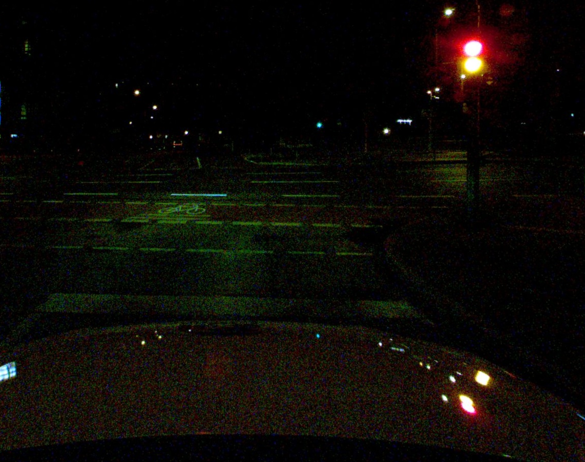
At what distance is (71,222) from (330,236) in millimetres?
4558

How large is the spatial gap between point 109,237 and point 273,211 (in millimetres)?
3890

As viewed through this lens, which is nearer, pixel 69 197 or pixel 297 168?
pixel 69 197

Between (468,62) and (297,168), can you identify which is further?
(297,168)

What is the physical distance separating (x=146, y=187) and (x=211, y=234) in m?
7.55

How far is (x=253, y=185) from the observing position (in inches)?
619

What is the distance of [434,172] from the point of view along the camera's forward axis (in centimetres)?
1998

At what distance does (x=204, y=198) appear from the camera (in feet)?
41.0

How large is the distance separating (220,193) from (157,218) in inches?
174

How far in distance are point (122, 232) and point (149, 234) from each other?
0.48 metres

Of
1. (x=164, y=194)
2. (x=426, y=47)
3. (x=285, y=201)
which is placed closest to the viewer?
(x=285, y=201)

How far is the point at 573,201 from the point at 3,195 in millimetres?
13717

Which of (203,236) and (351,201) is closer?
(203,236)

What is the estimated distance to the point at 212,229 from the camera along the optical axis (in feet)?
27.7

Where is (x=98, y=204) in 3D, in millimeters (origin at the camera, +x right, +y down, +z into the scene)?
(-4429, -529, 10953)

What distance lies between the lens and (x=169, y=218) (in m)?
9.29

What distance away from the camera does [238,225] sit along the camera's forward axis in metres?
8.84

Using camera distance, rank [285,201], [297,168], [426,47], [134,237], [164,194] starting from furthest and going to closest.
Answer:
1. [426,47]
2. [297,168]
3. [164,194]
4. [285,201]
5. [134,237]

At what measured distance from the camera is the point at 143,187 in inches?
582

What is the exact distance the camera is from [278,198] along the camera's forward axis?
1283 centimetres

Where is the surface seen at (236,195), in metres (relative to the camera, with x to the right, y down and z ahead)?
(-1.49, -0.89, 13.25)

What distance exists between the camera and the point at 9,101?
5324 cm

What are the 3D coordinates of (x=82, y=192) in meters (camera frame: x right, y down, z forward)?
(-5.90, -0.97, 13.35)
